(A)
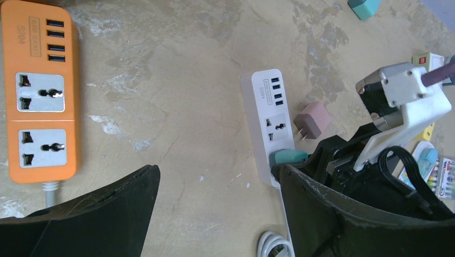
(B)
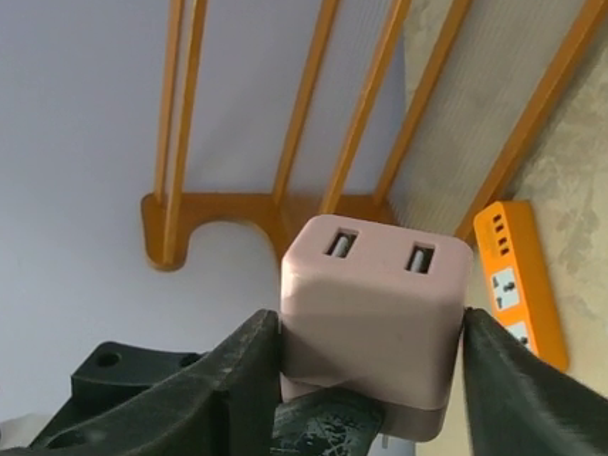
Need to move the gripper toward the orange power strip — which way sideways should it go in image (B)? right
